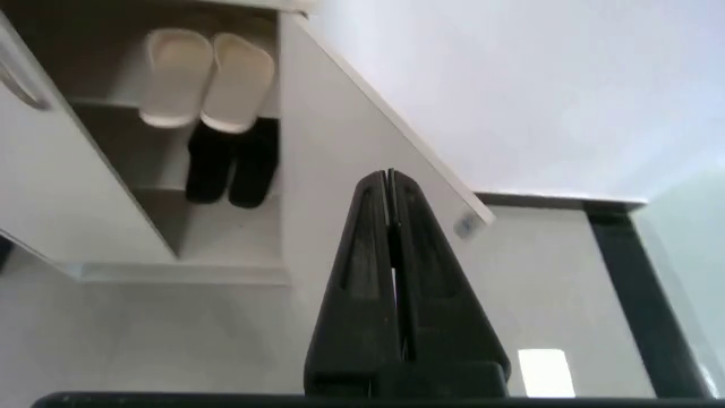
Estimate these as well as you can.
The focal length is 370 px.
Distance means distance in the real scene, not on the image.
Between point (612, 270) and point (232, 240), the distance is 1211 millimetres.
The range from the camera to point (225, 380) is 976 millimetres.
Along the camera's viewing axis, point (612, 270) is 1226 millimetres out.
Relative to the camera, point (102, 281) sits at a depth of 1063 millimetres.
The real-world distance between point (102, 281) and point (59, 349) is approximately 190 millimetres.
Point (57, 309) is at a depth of 1026 millimetres.
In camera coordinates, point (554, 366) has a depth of 1060 millimetres.
